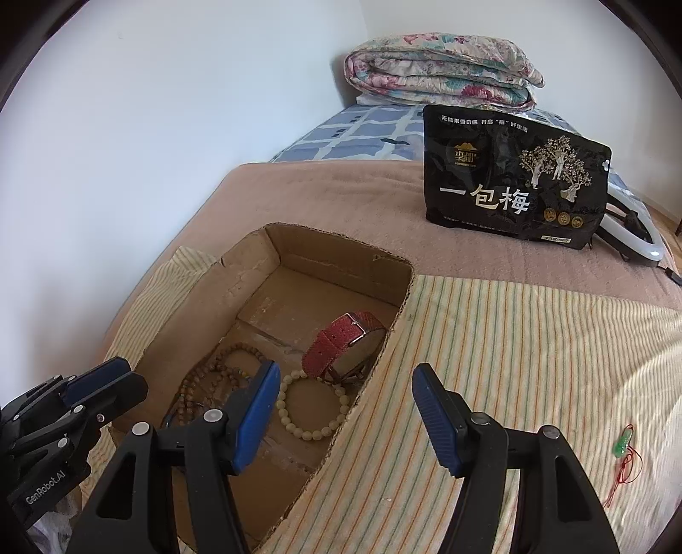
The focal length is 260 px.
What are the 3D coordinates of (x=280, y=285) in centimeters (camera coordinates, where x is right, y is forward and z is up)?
(-6.6, 27.4, 1.1)

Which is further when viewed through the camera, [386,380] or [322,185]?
[322,185]

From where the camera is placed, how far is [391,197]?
35.9cm

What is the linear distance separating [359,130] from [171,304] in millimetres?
646

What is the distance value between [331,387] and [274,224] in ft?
0.53

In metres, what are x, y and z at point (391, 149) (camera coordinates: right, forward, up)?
(0.103, 0.488, 0.310)

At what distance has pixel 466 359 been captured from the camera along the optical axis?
0.20 m

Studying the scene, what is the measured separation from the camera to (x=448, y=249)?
0.911 ft

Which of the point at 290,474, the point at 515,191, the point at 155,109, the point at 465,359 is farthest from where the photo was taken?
the point at 155,109

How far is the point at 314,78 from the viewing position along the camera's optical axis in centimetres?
66.0

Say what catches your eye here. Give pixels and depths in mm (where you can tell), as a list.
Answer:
- open cardboard box [384, 333]
- red-strap watch [341, 341]: 160 mm
- cream bead bracelet [311, 409]
- black snack bag [512, 179]: 226 mm
- brown wooden bead necklace [222, 371]

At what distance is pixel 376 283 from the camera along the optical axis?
22.9 centimetres

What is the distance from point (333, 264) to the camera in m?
0.25

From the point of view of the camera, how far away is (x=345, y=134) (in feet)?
2.05

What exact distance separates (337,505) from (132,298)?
419 mm

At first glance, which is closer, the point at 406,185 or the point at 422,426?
the point at 422,426

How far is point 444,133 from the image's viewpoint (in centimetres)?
22.6

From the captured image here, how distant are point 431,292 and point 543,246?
179mm
